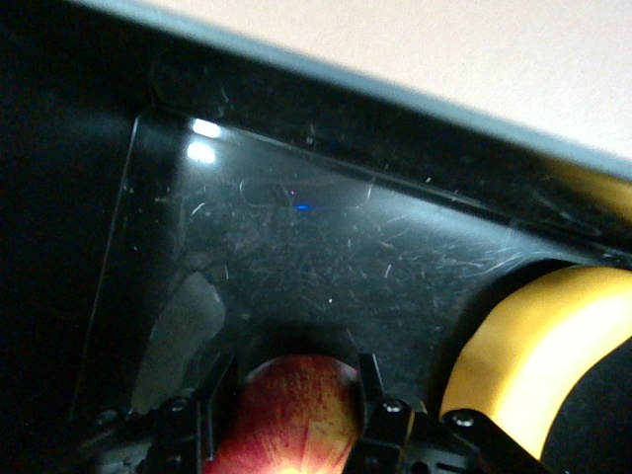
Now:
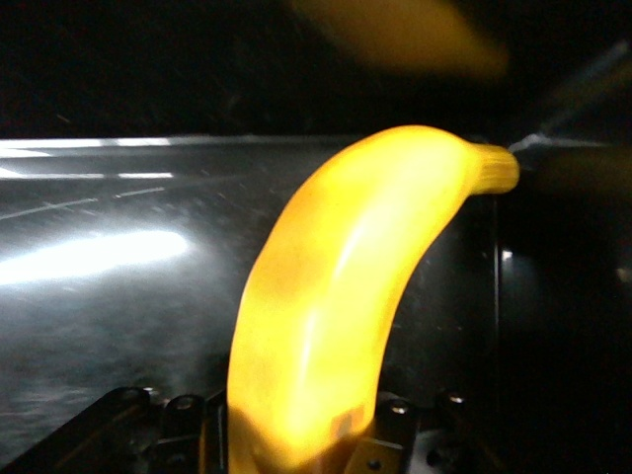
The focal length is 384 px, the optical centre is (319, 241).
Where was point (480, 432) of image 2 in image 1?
on the gripper
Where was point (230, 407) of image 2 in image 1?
on the gripper
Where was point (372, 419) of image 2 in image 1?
on the gripper
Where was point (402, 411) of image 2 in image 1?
on the gripper
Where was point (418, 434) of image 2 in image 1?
on the gripper
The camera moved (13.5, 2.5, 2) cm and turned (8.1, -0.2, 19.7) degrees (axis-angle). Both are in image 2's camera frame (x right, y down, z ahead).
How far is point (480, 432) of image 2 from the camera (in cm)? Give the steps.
Same point in image 1: it moves with the camera, so can't triangulate
Estimated depth ≈ 9.7 cm
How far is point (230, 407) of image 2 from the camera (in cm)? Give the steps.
Same point in image 1: it moves with the camera, so can't triangulate
Estimated depth ≈ 9.9 cm
